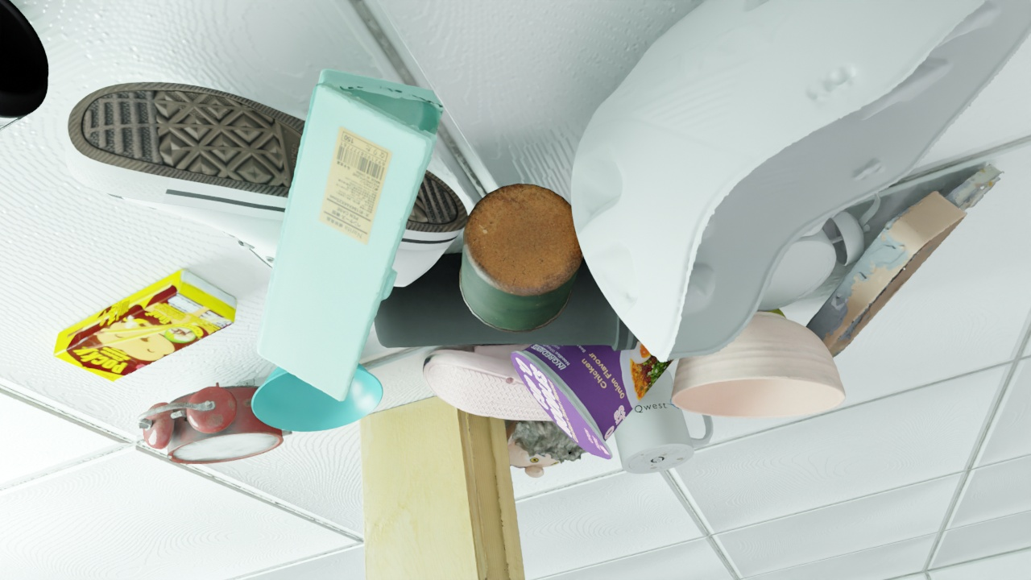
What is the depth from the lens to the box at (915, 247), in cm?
68.5
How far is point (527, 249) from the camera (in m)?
0.48
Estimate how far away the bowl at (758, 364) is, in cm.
67.4
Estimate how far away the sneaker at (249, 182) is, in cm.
48.8
